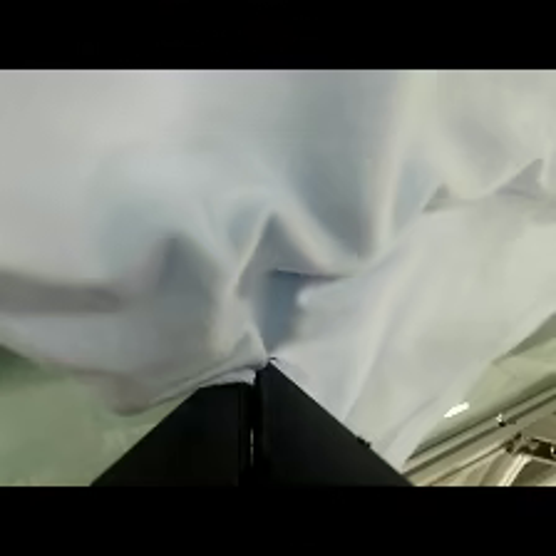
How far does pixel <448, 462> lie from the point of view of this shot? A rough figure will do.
13 in
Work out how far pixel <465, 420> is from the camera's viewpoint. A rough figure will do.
13 in
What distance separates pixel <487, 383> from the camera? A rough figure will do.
13 in
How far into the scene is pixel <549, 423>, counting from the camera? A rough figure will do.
14 in
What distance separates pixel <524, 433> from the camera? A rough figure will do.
14 in
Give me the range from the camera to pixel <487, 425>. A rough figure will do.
14 in
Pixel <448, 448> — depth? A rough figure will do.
13 in
